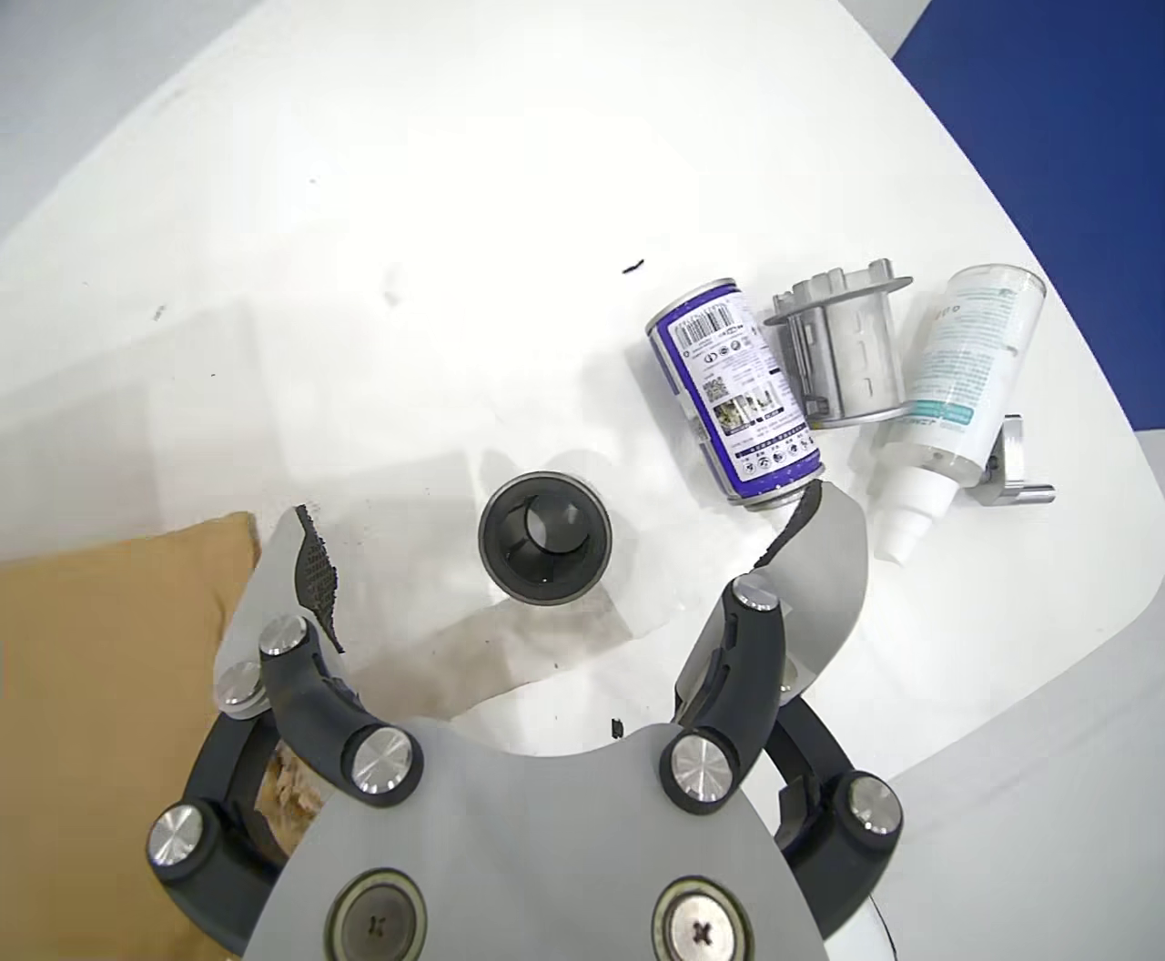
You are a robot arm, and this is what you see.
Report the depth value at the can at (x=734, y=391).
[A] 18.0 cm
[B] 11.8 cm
A
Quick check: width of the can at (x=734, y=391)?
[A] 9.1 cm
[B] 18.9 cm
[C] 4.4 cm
C
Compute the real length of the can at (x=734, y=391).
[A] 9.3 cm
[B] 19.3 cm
A
